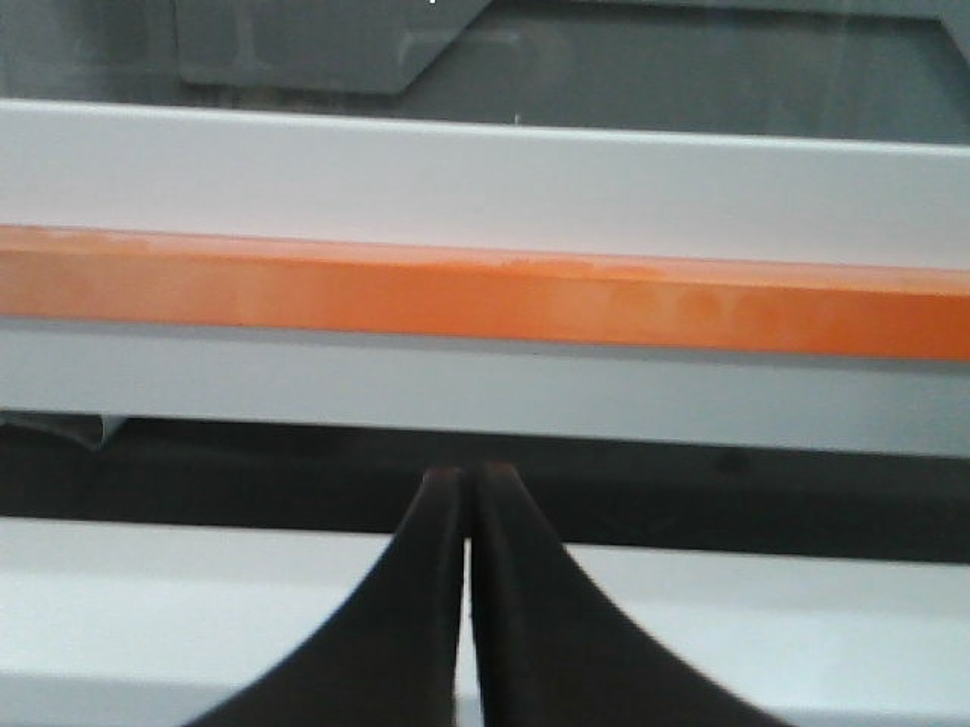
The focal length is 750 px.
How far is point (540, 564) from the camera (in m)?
0.085
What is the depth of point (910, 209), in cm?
22.2
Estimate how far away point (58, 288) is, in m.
0.220
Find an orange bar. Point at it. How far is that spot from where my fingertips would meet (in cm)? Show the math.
Where the fingertips would meet: at (468, 515), depth ≈ 12.0 cm
Orange bar: at (485, 296), depth ≈ 21.7 cm
Ahead = object depth - fingertip depth = 21.7 - 12.0 = 9.7 cm
Right of the fingertips ≈ 0.5 cm
Down from the fingertips ≈ -4.0 cm
Straight-line distance = √(ahead² + right² + down²) = √(9.7² + 0.5² + (-4.0)²) = 10.5 cm
